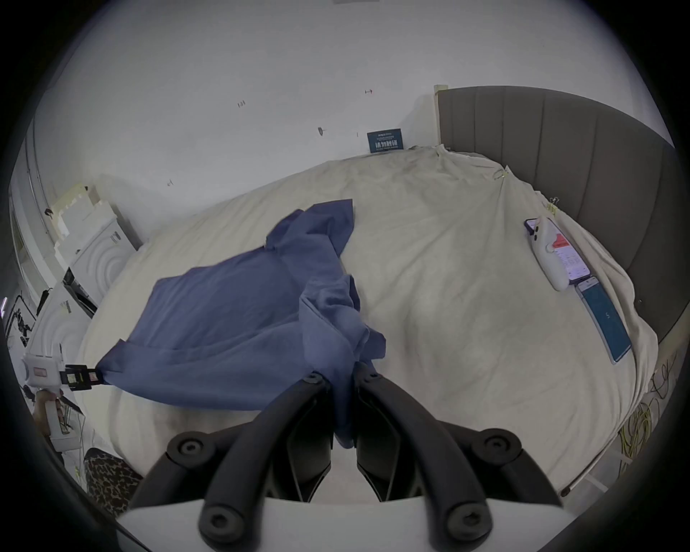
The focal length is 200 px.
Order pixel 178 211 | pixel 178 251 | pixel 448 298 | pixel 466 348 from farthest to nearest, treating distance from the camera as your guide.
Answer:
pixel 178 211
pixel 178 251
pixel 448 298
pixel 466 348

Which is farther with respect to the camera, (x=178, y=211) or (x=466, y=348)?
(x=178, y=211)

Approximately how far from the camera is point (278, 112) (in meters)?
0.742

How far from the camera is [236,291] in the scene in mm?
318

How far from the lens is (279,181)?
869 mm

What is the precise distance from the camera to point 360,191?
52.9 centimetres

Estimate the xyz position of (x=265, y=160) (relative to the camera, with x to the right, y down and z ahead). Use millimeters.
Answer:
(-416, -604, 902)

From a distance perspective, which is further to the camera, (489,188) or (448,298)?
(489,188)

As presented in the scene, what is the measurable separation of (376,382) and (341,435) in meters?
0.043

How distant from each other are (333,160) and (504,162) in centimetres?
78.1

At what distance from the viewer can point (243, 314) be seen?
28.1cm

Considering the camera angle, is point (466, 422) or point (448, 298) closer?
point (466, 422)

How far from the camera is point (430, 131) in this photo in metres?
0.837

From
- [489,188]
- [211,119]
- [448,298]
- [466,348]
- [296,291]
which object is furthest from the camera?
[211,119]

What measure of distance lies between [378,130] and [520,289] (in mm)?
980

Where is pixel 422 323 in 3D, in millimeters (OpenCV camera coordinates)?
(93, 57, 232)

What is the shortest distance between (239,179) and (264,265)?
899mm

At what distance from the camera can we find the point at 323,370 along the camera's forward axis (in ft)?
0.321

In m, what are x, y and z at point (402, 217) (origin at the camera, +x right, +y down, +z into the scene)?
(0.114, -0.119, 0.389)

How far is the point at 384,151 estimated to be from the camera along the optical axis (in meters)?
0.916

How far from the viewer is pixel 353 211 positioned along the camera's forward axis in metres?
0.452

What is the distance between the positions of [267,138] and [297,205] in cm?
61.2

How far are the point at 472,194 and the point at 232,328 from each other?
547 millimetres
